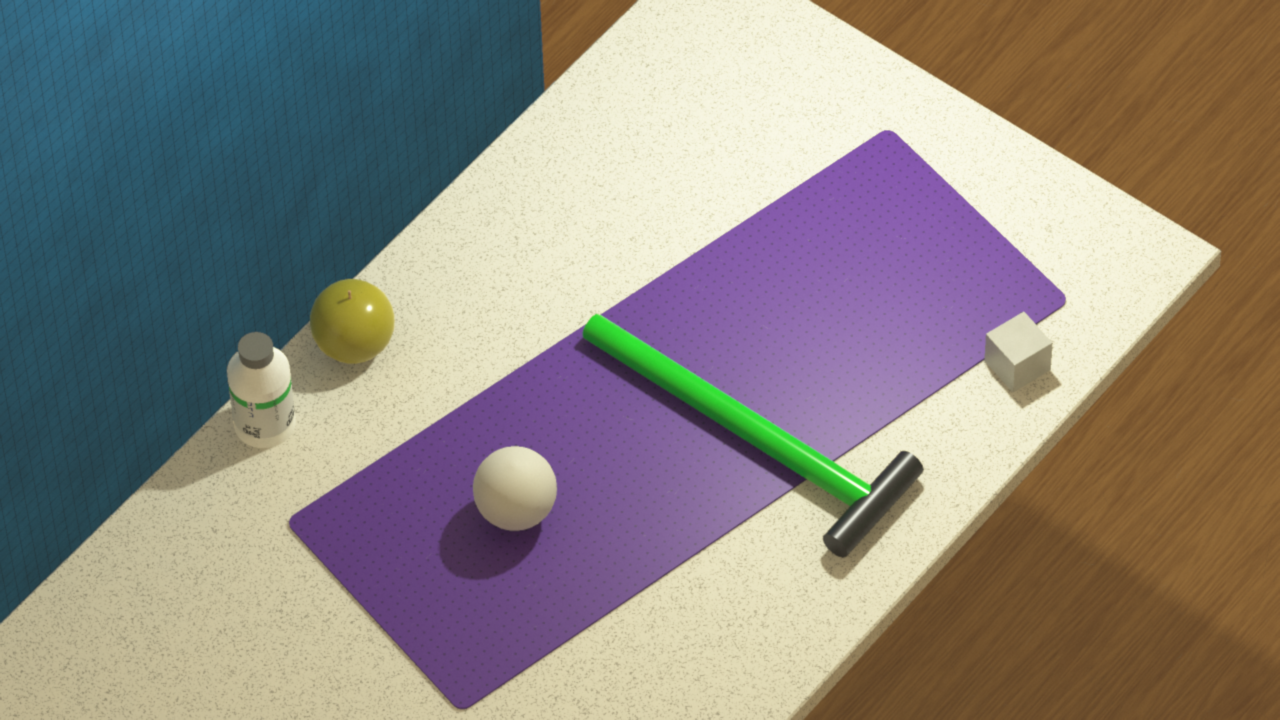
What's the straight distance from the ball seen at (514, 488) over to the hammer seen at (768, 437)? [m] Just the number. 0.24
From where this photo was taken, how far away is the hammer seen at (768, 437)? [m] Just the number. 4.95
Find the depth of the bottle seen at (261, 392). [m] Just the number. 4.92
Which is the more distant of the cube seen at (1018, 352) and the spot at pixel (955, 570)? spot at pixel (955, 570)
